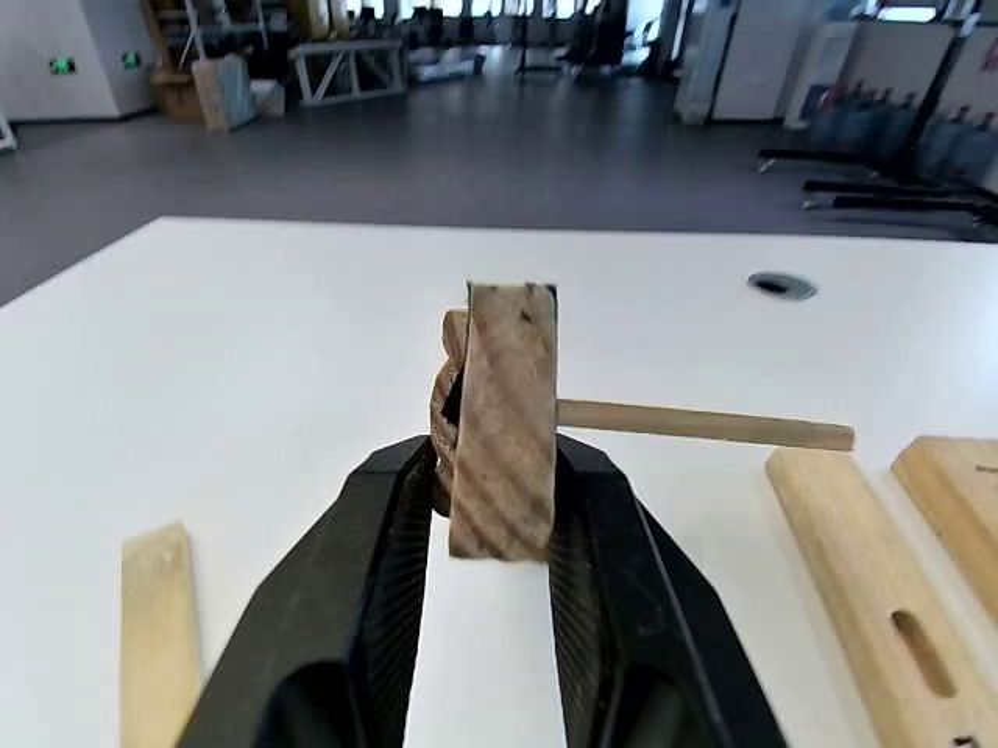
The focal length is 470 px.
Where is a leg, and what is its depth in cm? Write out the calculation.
Location: (502, 382)
Edges: (489, 558), (496, 284)
Size in pixels = √((496 - 489)² + (558 - 284)²) = 274 px
Real size ≈ 4.7 cm
Distance = focal length × real size / size in pixels = 470 × 4.7 / 274 = 8.1 cm
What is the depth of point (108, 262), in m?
0.434
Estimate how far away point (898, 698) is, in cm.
15.4
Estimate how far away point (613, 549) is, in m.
0.064
